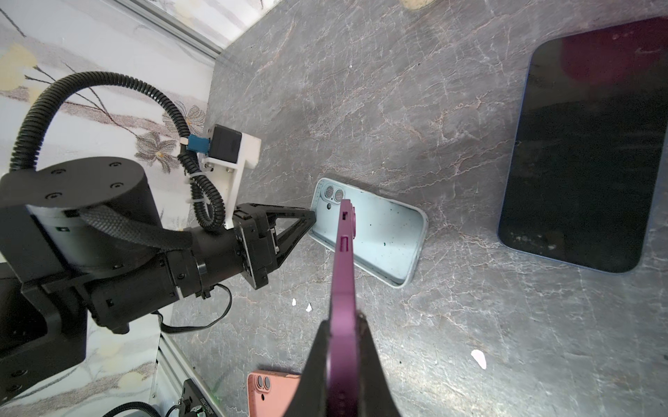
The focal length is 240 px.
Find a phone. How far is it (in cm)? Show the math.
Position in the image: (590, 138)
Endpoints: (566, 262), (611, 27)
Size in the image = √((611 - 566)² + (262 - 27)²) = 239 px
Physical size ≈ 14.7 cm
Depth = focal length · physical size / size in the image = 240 · 14.7 / 239 = 14.8 cm
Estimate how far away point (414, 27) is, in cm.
25.9
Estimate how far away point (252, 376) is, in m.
0.346
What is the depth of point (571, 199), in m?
0.155
